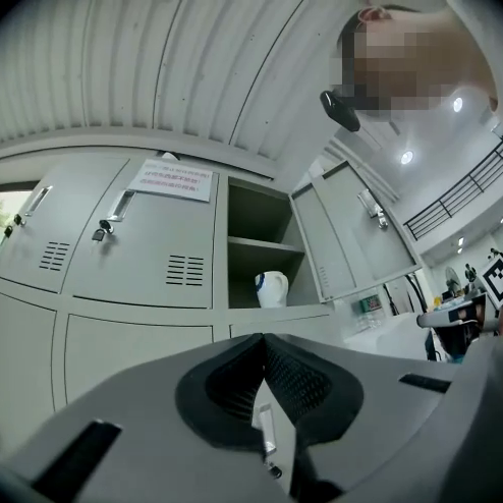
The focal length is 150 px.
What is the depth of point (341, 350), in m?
0.064
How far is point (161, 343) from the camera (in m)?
0.202
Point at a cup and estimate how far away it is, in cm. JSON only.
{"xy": [273, 288], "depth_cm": 36.5}
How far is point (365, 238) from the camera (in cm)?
35.9
